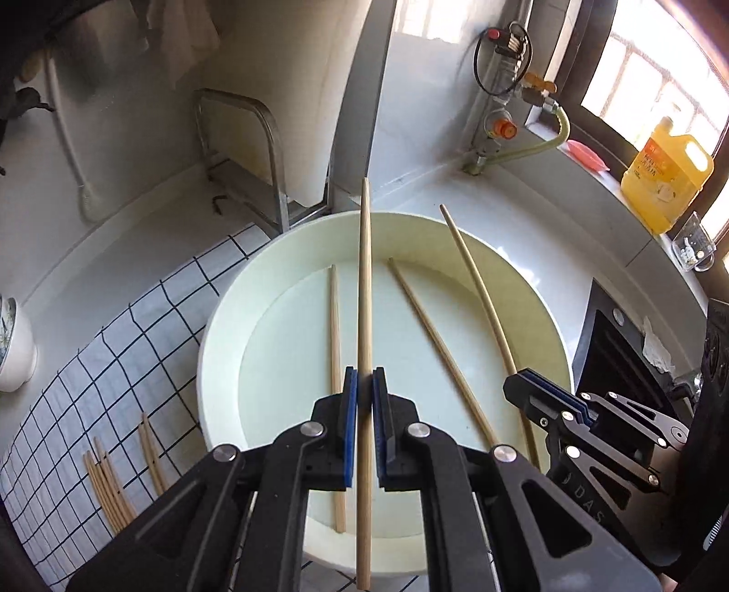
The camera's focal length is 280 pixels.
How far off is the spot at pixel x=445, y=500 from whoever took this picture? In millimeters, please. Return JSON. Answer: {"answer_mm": 50}
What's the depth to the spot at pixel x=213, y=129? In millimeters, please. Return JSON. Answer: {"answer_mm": 289}
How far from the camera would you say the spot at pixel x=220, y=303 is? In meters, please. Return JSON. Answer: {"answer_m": 0.180}
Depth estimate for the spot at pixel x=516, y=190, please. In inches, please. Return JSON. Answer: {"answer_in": 17.6}
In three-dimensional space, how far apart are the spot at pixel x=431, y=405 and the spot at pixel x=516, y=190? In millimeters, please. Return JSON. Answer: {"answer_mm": 450}
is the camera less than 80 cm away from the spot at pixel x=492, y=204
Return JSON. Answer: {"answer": true}
